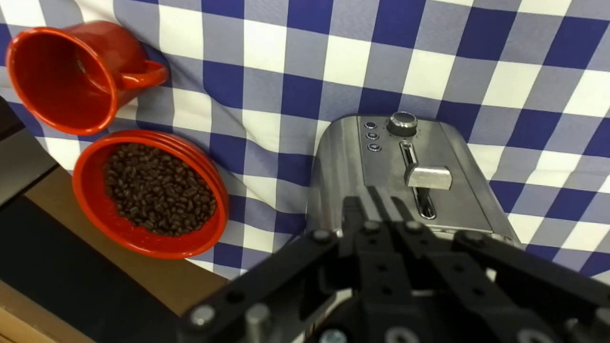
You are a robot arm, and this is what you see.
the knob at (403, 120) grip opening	2.6 centimetres.
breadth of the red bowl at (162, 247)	16.1 centimetres.
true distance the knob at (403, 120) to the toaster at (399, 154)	3.8 centimetres.
